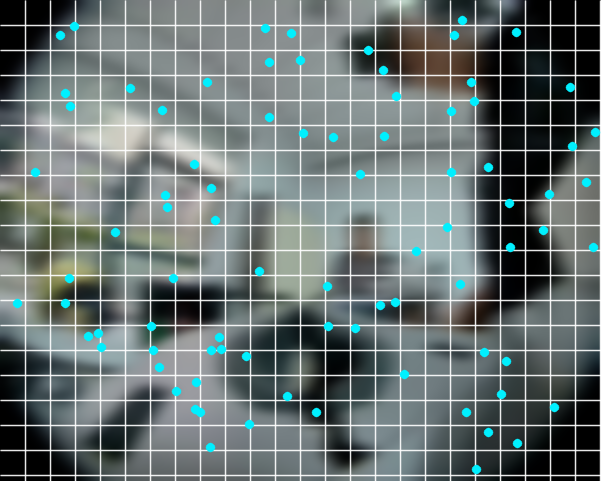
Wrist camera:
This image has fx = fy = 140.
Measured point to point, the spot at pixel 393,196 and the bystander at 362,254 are 1.01 m apart.
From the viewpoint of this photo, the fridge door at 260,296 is 0.72 m away.
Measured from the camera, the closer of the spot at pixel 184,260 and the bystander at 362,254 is the bystander at 362,254.
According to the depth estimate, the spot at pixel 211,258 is 1.23 m from the camera.
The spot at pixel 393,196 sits 1.41 m from the camera.
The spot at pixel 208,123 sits 1.12 m from the camera.
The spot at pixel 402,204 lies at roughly 1.34 m from the camera.
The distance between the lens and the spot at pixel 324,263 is 1.71 m.
